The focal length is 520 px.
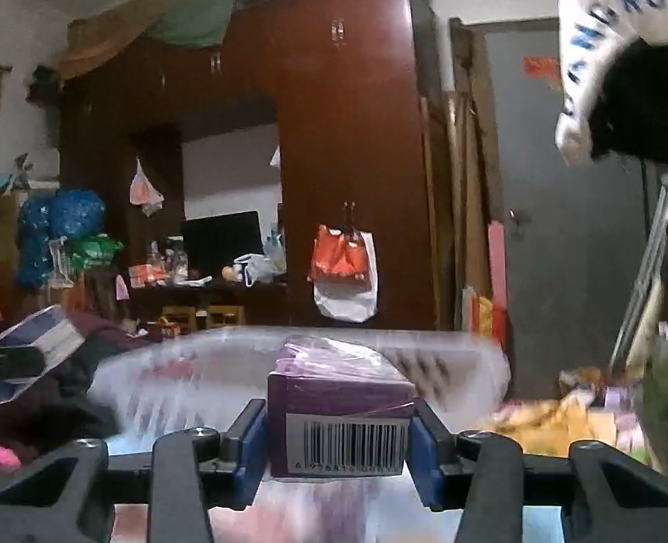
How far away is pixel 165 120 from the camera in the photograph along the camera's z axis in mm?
2993

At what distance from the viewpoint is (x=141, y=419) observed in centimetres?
32.8

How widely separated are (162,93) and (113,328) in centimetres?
206.2

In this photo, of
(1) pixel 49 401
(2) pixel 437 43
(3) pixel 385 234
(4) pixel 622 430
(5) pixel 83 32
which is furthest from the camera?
(5) pixel 83 32

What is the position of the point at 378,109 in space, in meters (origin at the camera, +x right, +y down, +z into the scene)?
(0.217, -0.793, 2.437)

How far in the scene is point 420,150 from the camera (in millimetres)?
2375

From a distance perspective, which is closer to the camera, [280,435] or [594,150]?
[280,435]

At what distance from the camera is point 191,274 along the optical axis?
3.213 meters

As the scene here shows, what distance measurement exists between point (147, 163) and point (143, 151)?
0.084m

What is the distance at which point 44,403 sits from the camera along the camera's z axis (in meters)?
1.014

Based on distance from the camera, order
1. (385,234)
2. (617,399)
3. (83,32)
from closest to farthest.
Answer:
1. (617,399)
2. (385,234)
3. (83,32)

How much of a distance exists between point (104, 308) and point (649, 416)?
2.992m

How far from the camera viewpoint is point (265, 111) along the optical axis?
2956mm

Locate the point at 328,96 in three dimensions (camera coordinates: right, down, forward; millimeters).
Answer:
(-31, -895, 2535)

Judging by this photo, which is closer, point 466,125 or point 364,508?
point 364,508

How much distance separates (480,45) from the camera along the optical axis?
2635 millimetres

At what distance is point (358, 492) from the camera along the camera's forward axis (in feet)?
0.900

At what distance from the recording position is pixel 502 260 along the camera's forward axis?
2605mm

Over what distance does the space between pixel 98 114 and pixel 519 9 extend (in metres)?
2.802

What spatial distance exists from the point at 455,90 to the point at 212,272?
1813mm

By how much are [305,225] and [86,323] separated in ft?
4.751

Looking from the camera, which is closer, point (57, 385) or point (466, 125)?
point (57, 385)

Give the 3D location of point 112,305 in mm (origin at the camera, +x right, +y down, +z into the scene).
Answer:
(-1390, 206, 3035)
